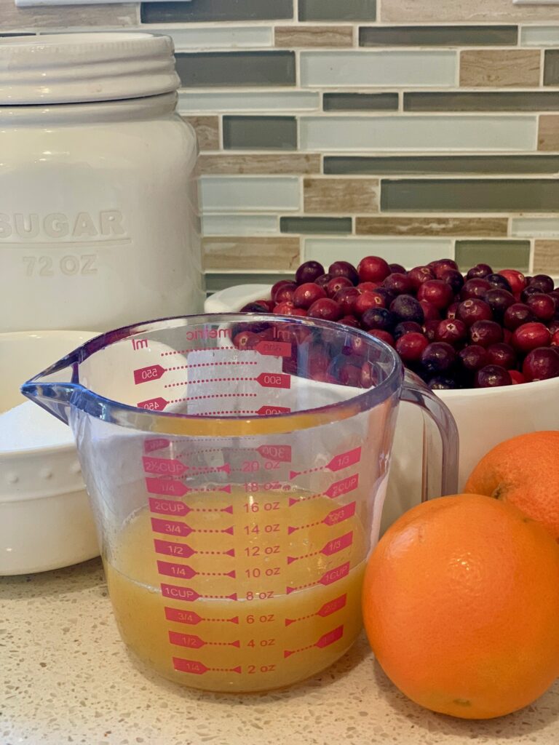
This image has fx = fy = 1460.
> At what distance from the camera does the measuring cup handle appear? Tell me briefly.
56.8 cm, roughly.
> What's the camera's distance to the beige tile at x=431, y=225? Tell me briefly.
Looks like 92.8 cm.
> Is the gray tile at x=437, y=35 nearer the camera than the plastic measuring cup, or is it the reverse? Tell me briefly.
Closer: the plastic measuring cup
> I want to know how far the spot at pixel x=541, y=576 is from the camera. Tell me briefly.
I'd estimate 51.7 cm.
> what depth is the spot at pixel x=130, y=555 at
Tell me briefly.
Maybe 54.1 cm.
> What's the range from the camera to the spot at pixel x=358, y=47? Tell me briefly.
I'd say 88.9 cm.
